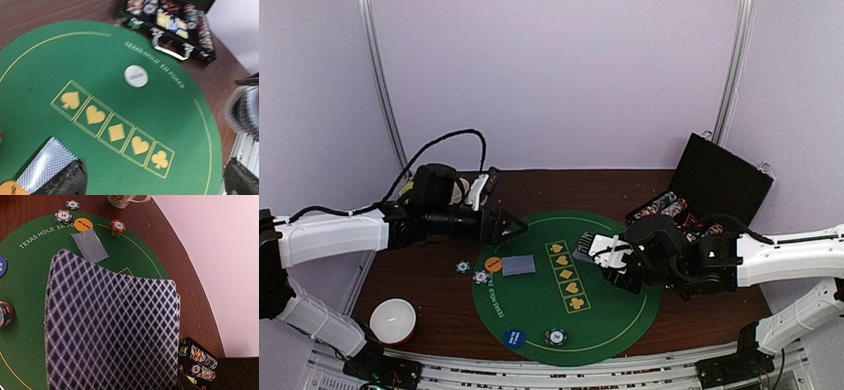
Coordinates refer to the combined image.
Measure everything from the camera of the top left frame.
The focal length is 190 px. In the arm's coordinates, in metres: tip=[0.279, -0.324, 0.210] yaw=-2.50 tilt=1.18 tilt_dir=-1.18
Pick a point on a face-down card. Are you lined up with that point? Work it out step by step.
Face-down card: at (47, 165)
Where the gripper would land if lowered straight down: (85, 187)
Gap right in the image: about -0.058 m
Gap up in the image: about 0.018 m
Image right, in the arm's axes = (cos(yaw), sin(yaw)) = (cos(-2.50), sin(-2.50)) = (-0.801, -0.598)
Image up, in the arm's axes = (-sin(yaw), cos(yaw)) = (0.598, -0.801)
Move = gap right * image right + gap up * image up = -0.058 * (-0.801, -0.598) + 0.018 * (0.598, -0.801) = (0.057, 0.020) m
New position = tip + move = (0.279, -0.324) + (0.057, 0.020) = (0.336, -0.304) m
Length of the move = sqrt(0.057^2 + 0.020^2) = 0.060 m
Lined up (within 0.02 m)? 0.060 >= 0.02, so no
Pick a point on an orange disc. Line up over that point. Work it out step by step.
Orange disc: at (8, 194)
Where the gripper would land if lowered straight down: (85, 187)
Gap right in the image: about -0.103 m
Gap up in the image: about -0.036 m
Image right, in the arm's axes = (cos(yaw), sin(yaw)) = (cos(-2.50), sin(-2.50)) = (-0.801, -0.598)
Image up, in the arm's axes = (-sin(yaw), cos(yaw)) = (0.598, -0.801)
Move = gap right * image right + gap up * image up = -0.103 * (-0.801, -0.598) + (-0.036) * (0.598, -0.801) = (0.061, 0.090) m
New position = tip + move = (0.279, -0.324) + (0.061, 0.090) = (0.340, -0.234) m
Length of the move = sqrt(0.061^2 + 0.090^2) = 0.109 m
Lined up before moving (within 0.02 m)? 0.109 >= 0.02, so no
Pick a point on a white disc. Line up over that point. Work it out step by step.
White disc: at (136, 76)
Where the gripper would land if lowered straight down: (85, 187)
Gap right in the image: about 0.065 m
Gap up in the image: about 0.215 m
Image right, in the arm's axes = (cos(yaw), sin(yaw)) = (cos(-2.50), sin(-2.50)) = (-0.801, -0.598)
Image up, in the arm's axes = (-sin(yaw), cos(yaw)) = (0.598, -0.801)
Move = gap right * image right + gap up * image up = 0.065 * (-0.801, -0.598) + 0.215 * (0.598, -0.801) = (0.077, -0.211) m
New position = tip + move = (0.279, -0.324) + (0.077, -0.211) = (0.356, -0.535) m
Length of the move = sqrt(0.077^2 + (-0.211)^2) = 0.225 m
Lined up before moving (within 0.02 m)? 0.225 >= 0.02, so no
